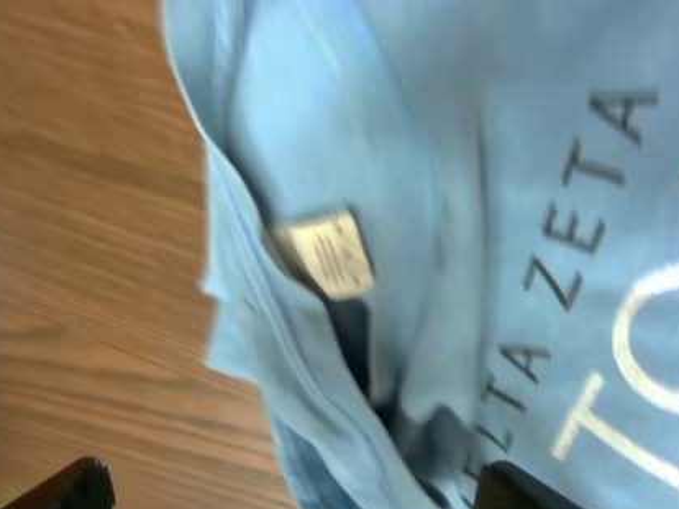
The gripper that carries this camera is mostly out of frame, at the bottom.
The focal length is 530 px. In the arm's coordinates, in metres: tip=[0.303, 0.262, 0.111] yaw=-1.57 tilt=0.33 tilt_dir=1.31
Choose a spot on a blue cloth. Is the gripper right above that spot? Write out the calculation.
Blue cloth: at (561, 148)
Going straight down, the gripper lands at: (376, 315)
Offset right in the image ≈ 0.046 m
Offset up in the image ≈ 0.055 m
Image right, in the arm's axes = (cos(yaw), sin(yaw)) = (cos(-1.57), sin(-1.57)) = (0.001, -1.000)
Image up, in the arm's axes = (-sin(yaw), cos(yaw)) = (1.000, 0.001)
Move = offset right * image right + offset up * image up = 0.046 * (0.001, -1.000) + 0.055 * (1.000, 0.001) = (0.055, -0.046) m
Target = tip + move = (0.303, 0.262) + (0.055, -0.046) = (0.358, 0.216) m
Length of the move = sqrt(0.055^2 + (-0.046)^2) = 0.072 m
Lined up (within 0.02 m)? 0.072 >= 0.02, so no
